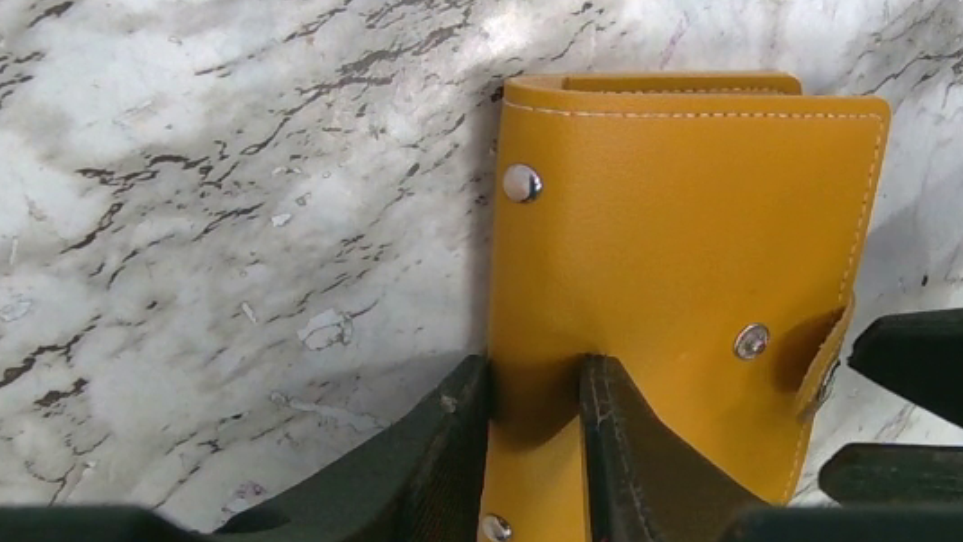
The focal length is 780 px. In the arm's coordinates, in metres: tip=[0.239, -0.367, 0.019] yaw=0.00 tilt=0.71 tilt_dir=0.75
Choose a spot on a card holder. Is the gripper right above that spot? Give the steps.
Card holder: at (684, 249)
Spot straight below the gripper: (534, 371)
Offset right in the picture ≈ 0.027 m
Offset up in the picture ≈ 0.023 m
Picture right, in the arm's axes = (cos(yaw), sin(yaw)) = (cos(0.00), sin(0.00)) = (1.000, 0.000)
Picture up, in the arm's axes = (-sin(yaw), cos(yaw)) = (0.000, 1.000)
Move = offset right × picture right + offset up × picture up = 0.027 × (1.000, 0.000) + 0.023 × (0.000, 1.000) = (0.027, 0.023) m
New position = tip + move = (0.239, -0.367) + (0.027, 0.023) = (0.266, -0.344) m
Length of the move = √(0.027² + 0.023²) = 0.035 m
Lined up (within 0.02 m)? 0.035 ≥ 0.02, so no
